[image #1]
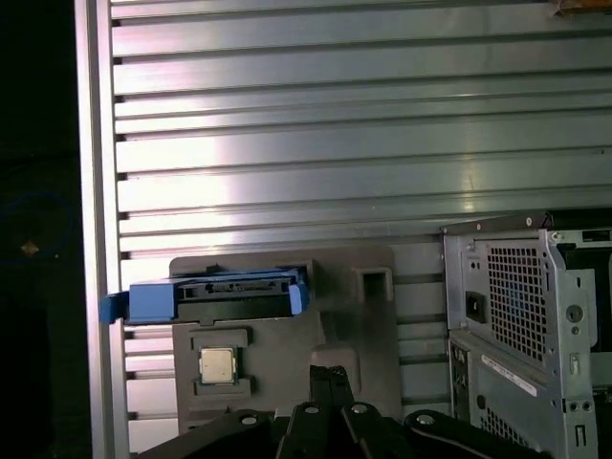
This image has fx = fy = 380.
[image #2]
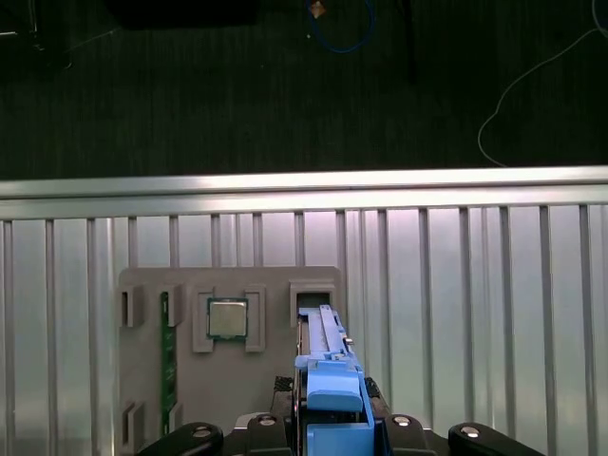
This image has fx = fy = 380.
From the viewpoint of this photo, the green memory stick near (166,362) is 33 centimeters away.
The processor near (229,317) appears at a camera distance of 33 centimeters.
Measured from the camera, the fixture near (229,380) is 35 centimeters away.
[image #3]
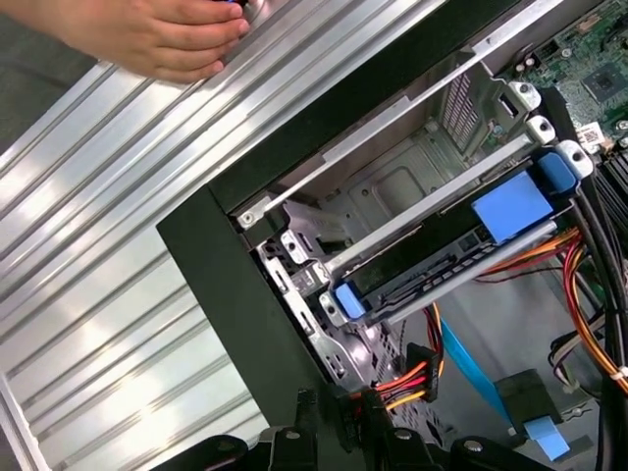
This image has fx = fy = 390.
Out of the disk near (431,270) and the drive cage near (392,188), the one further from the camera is the drive cage.
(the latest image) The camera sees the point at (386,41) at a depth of 34 centimeters.
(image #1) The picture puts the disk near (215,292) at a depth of 22 centimeters.
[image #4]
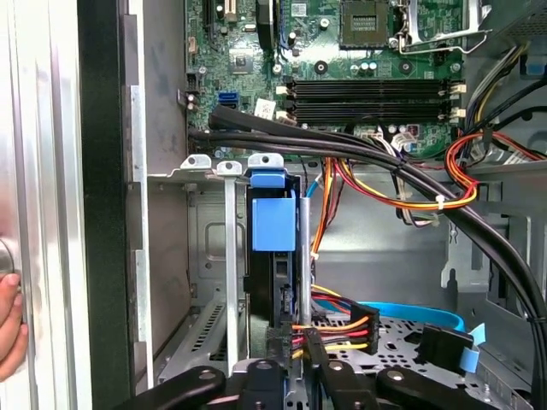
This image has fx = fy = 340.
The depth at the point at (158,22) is 24 centimeters.
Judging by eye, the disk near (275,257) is 17 centimeters from the camera.
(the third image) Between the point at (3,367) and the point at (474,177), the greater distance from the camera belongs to the point at (3,367).
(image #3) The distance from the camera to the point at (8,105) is 141 centimeters.
